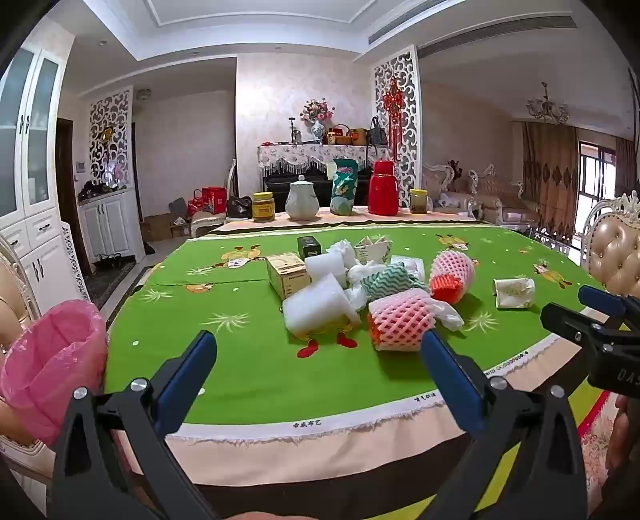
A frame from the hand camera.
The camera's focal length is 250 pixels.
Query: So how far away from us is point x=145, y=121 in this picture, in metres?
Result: 2.824 metres.
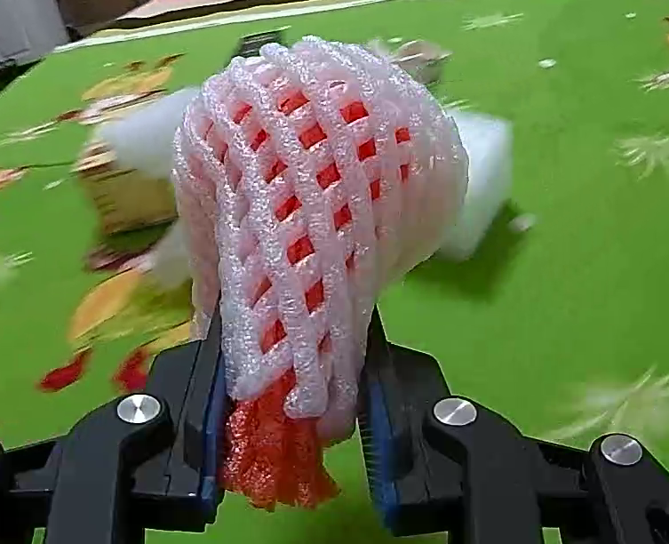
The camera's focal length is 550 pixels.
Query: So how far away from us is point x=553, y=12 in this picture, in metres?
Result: 0.506 metres.
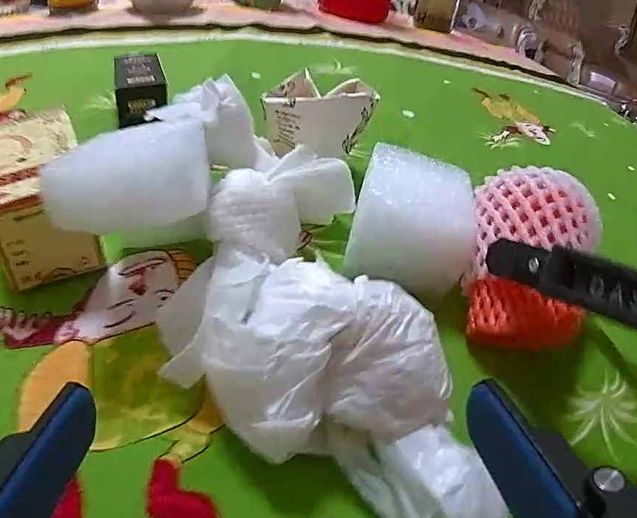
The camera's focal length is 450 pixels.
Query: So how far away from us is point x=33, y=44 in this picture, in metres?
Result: 0.444 metres.
